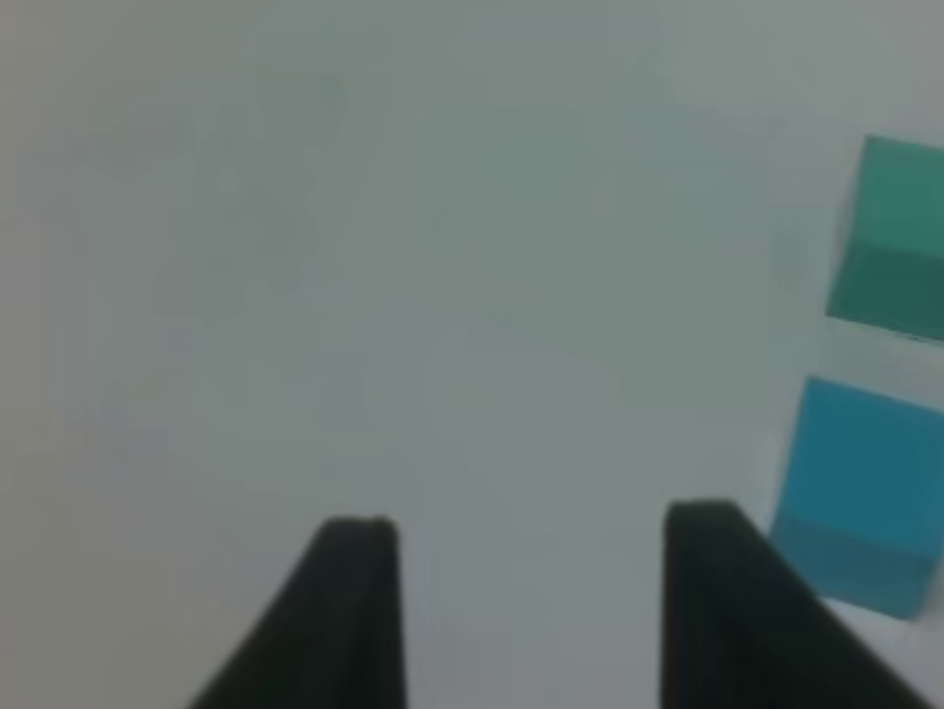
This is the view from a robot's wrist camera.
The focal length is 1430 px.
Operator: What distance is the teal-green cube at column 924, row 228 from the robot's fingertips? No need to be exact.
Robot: about 293mm
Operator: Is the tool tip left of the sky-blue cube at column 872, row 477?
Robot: yes
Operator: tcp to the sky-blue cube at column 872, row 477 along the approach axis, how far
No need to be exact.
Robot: about 188mm
